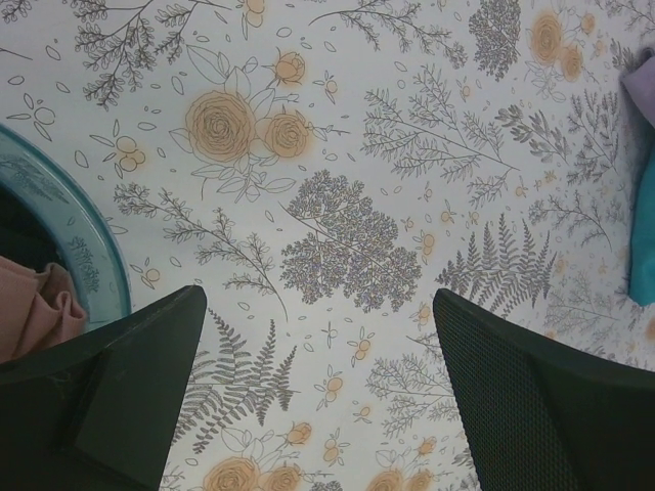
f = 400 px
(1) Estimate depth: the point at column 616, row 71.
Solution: About 38.4 cm.
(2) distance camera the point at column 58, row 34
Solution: About 18.6 cm.
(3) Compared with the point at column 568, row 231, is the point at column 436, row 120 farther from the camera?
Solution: No.
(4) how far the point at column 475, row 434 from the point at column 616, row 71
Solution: About 43.0 cm.
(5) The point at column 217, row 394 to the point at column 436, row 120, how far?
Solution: About 24.6 cm.
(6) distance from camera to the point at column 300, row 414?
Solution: About 29.2 cm.
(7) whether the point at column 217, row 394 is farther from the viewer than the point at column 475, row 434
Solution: Yes.
